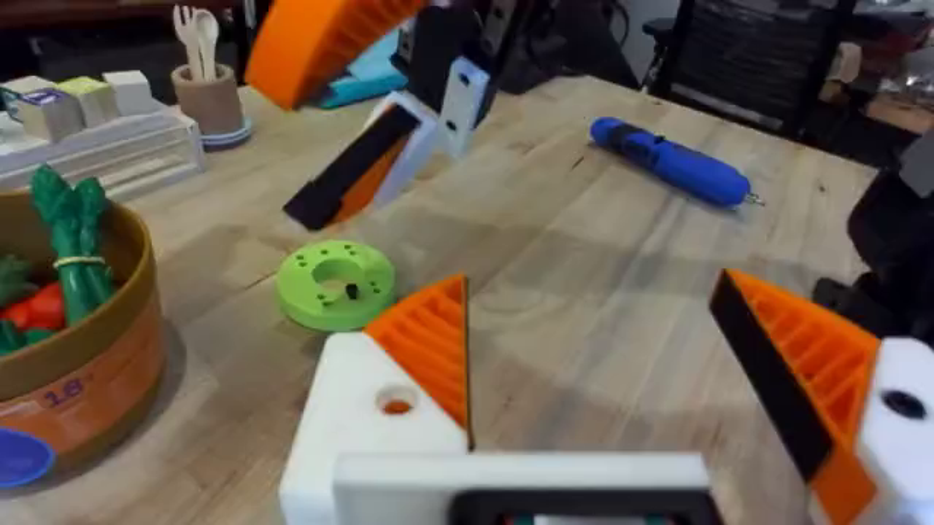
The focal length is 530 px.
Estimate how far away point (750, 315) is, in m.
0.15
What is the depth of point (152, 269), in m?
0.28
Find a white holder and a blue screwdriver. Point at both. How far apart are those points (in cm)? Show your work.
White holder: pixel (110, 158), depth ≈ 45.9 cm
Blue screwdriver: pixel (672, 158), depth ≈ 61.5 cm
Gap in the image plane ≈ 54.8 cm
Depth gap = 61.5 − 45.9 = 15.6 cm
Total distance = √(gap in the image plane² + depth gap²) = √(54.8² + 15.6²) = 57.0 cm
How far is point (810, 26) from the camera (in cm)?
143.7
